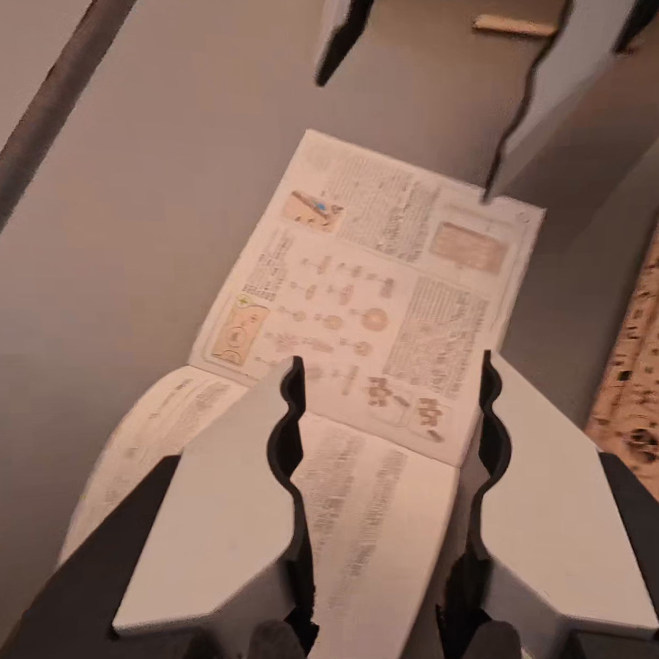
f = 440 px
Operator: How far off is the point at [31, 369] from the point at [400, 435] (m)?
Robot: Close to 0.182 metres.
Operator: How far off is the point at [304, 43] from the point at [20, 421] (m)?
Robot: Close to 0.266 metres.
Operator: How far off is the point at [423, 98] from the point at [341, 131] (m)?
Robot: Close to 0.055 metres.
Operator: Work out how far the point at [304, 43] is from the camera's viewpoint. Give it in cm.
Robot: Depth: 30.4 centimetres.
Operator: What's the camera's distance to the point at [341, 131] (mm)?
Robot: The point at [341, 131] sits about 275 millimetres away.
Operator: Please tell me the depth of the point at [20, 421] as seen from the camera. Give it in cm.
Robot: 22.6 centimetres.
